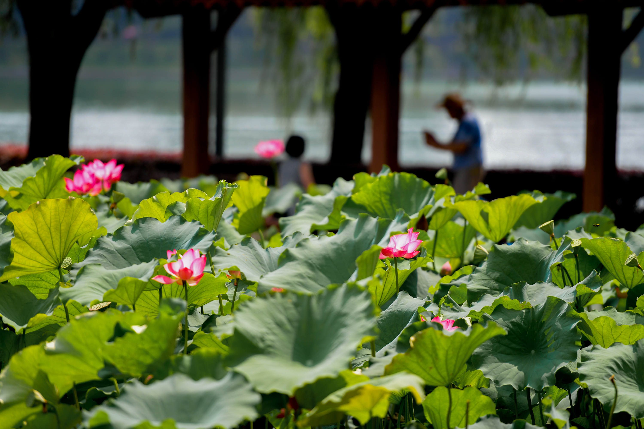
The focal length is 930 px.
### What's the camera depth reading for the green flower stem located at (186, 320) in cm? A rough figure will do. Write numbers in words.
Three hundred eleven centimetres.

### Work out how far the green lotus leaf located at (298, 336) is from the camera's viewpoint. (Unit: cm) A rough figure will do. Write numbers in words.
Two hundred ninety-seven centimetres.

### what is distance between the green flower stem located at (186, 320) and the pink lotus flower located at (183, 269)
(Unit: cm) A rough figure will do. Write numbers in words.
Seventeen centimetres.

